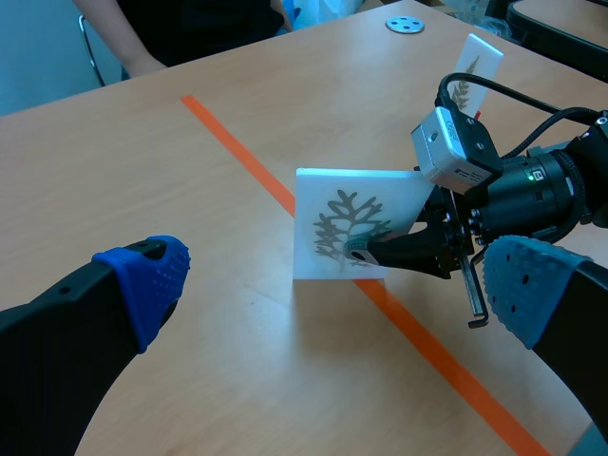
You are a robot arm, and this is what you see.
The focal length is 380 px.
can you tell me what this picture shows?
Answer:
a black robot gripper holds a white card with a brownish leafy print over a light wooden table, while another gripper's blue-tipped fingers frame the view and someone sits at the far side.
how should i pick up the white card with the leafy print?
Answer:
gently, by its edges, without bending it
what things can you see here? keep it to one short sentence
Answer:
a table with an orange stripe, white cards with leaf prints, a black robot arm, a round disc with holes, and a person sitting behind.
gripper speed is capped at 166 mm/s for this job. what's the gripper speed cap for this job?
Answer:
166 mm/s
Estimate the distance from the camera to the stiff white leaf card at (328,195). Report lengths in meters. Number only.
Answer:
0.257
